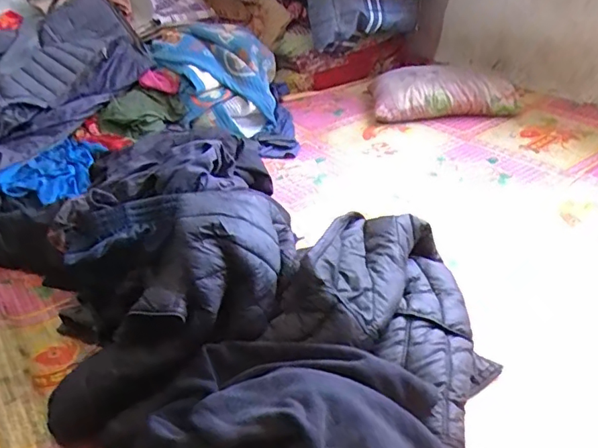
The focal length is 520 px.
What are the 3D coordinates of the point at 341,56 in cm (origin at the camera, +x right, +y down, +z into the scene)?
(16.1, -63.9, 198.5)

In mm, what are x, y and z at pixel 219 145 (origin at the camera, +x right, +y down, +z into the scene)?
(-150, -150, 990)

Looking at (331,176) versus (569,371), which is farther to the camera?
(331,176)

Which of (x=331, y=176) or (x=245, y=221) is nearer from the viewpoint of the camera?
(x=245, y=221)

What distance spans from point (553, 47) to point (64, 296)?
69.38 inches

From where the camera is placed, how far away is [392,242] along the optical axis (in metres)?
0.86

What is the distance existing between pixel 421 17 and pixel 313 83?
1.629ft

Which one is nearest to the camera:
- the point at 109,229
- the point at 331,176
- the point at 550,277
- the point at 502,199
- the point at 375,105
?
the point at 109,229

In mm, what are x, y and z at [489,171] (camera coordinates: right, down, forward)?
(514, -142, 1407)

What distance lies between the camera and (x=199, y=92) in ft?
5.35

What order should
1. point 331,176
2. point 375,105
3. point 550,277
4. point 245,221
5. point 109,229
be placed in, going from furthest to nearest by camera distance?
point 375,105
point 331,176
point 550,277
point 109,229
point 245,221

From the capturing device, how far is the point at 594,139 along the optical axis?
60.77 inches

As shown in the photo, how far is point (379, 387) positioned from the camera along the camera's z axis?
643 mm

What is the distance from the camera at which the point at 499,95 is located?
171.1cm

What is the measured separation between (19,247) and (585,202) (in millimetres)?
1312

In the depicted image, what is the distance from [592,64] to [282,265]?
1539 mm

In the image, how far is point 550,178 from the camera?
1354 millimetres

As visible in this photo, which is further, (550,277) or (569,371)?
(550,277)

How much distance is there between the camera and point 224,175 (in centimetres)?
98.9

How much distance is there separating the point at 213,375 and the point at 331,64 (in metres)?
1.59

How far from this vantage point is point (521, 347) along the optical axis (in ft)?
2.87

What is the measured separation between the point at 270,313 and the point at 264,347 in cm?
5.0

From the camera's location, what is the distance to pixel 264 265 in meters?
0.72
